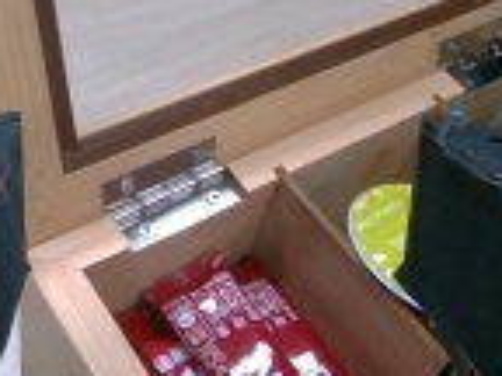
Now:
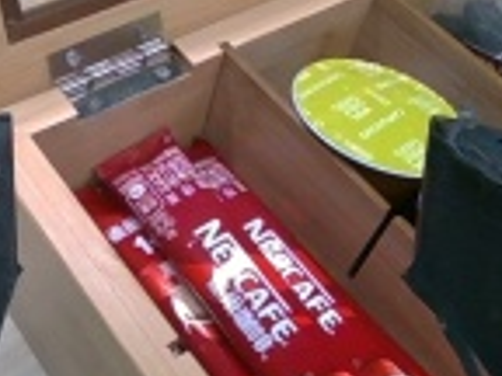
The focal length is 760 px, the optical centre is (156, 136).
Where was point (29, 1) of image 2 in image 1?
[85, 127]
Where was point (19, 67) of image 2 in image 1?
[73, 197]
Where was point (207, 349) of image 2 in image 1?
out of view
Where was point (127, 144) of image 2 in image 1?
[176, 266]
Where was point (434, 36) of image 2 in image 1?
hidden
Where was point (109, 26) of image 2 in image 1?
[164, 152]
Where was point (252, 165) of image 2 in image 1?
[307, 297]
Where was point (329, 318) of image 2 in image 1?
out of view
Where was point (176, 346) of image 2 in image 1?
out of view
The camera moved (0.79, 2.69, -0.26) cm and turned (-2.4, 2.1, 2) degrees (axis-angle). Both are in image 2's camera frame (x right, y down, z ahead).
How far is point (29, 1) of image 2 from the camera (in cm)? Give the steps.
In image 1: (85, 127)
Lens distortion: small
Corrected for the turn = (85, 127) rotated by (2.4, -2.1, -2) degrees = (56, 98)
Shift in y = 98 - 1 = 97 px
Pixels from centre = 98 - 136 = -38 px
Depth = (focal length * move down - pixels from centre * move ahead) / shift = (760 * 2.69 - (-38) * (-0.26)) / 97 = (2044.4 - 9.88) / 97 = 2034.52 / 97 = 21.0 cm
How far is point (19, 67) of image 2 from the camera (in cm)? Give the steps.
In image 1: (73, 197)
Lens distortion: small
Corrected for the turn = (73, 197) rotated by (2.4, -2.1, -2) degrees = (47, 169)
Shift in y = 169 - 67 = 102 px
Pixels from centre = 169 - 136 = 33 px
Depth = (focal length * move down - pixels from centre * move ahead) / shift = (760 * 2.69 - 33 * (-0.26)) / 102 = (2044.4 - (-8.58)) / 102 = 2052.98 / 102 = 20.1 cm
